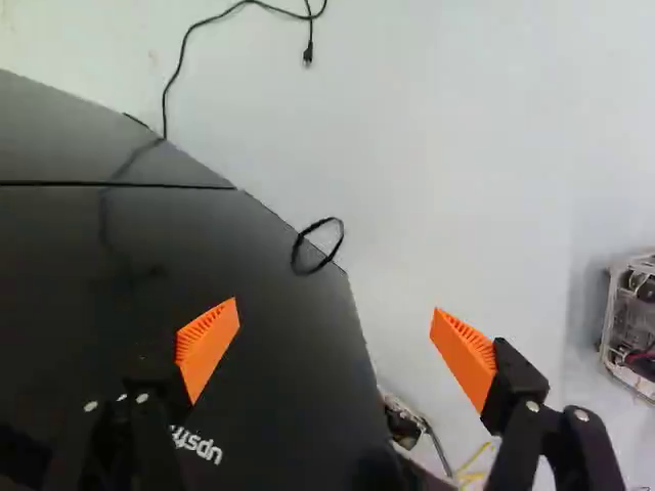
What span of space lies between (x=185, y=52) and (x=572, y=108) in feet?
4.229

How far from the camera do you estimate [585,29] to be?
2.462 ft

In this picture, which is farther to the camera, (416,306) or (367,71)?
(416,306)

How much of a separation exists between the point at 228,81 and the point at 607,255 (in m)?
1.534

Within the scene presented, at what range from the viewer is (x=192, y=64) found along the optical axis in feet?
2.435

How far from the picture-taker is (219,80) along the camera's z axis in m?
0.756

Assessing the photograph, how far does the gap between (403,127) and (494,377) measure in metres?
0.870

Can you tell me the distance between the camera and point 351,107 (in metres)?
0.794

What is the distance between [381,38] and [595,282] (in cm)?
122.8

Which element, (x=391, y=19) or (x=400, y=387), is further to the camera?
(x=400, y=387)

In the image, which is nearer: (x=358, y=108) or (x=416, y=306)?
(x=358, y=108)

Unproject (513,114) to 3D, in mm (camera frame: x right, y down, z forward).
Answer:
(599, -490, 818)

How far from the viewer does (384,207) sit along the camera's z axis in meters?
0.878

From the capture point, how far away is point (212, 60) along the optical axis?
29.19 inches

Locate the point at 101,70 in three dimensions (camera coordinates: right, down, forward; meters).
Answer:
(-0.740, -0.592, 0.732)

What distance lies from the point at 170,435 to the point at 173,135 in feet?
3.184

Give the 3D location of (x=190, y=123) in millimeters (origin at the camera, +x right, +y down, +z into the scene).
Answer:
(-475, -438, 785)

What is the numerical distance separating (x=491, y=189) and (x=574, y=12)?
0.617 meters

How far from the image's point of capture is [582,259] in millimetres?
951

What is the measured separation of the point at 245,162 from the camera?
81.9 cm

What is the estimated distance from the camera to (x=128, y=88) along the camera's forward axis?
29.53 inches
